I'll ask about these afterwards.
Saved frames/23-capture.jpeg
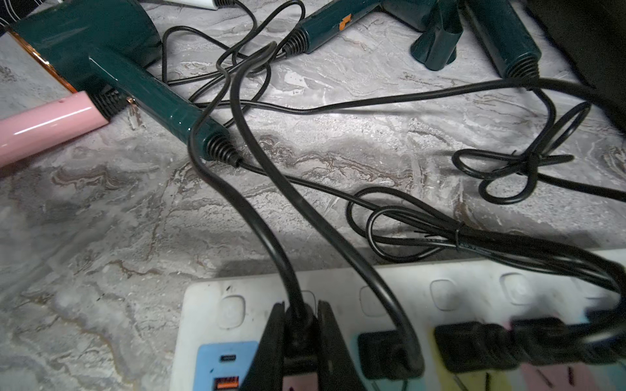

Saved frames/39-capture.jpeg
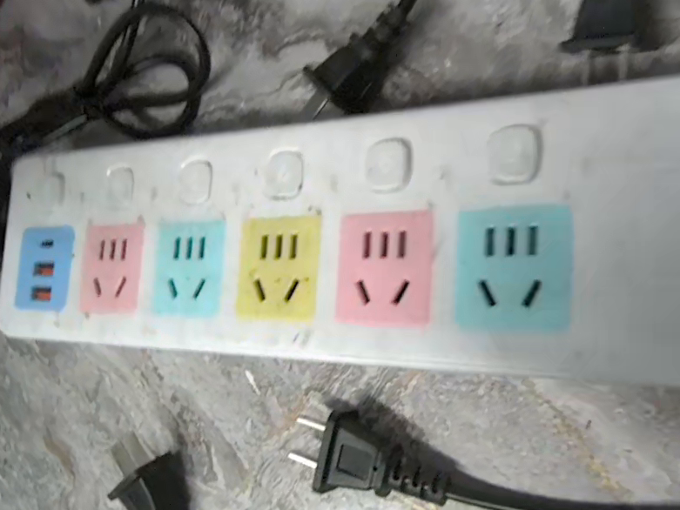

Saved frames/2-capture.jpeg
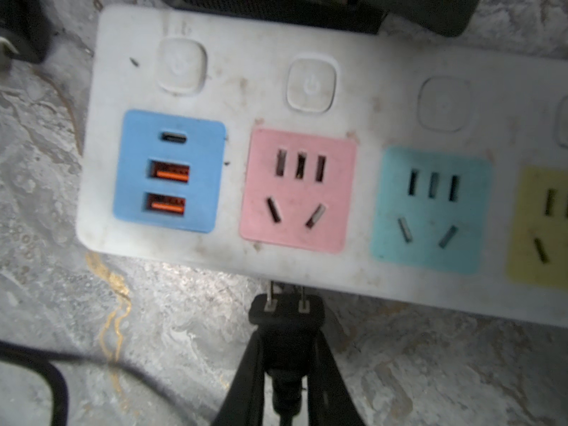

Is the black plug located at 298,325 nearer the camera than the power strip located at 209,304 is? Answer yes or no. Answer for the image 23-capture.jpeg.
yes
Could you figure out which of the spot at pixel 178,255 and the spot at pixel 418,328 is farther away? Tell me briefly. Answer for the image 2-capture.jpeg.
Looks like the spot at pixel 418,328.
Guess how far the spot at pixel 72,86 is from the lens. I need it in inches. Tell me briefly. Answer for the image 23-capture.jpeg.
About 8.9 in from the camera.
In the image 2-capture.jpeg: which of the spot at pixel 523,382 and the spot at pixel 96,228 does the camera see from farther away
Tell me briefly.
The more distant is the spot at pixel 523,382.
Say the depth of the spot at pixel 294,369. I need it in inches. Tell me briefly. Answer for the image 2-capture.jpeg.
Around 3.2 in.
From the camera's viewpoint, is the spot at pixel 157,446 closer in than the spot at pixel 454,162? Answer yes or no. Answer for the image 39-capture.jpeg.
no
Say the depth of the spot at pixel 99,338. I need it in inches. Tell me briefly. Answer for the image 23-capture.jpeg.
Around 5.8 in.
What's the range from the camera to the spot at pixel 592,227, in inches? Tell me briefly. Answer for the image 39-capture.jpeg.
The spot at pixel 592,227 sits about 6.0 in away.
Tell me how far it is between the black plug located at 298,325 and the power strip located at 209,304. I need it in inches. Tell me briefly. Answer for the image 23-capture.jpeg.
That's roughly 2.9 in.
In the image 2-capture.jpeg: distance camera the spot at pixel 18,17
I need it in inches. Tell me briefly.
3.9 in.
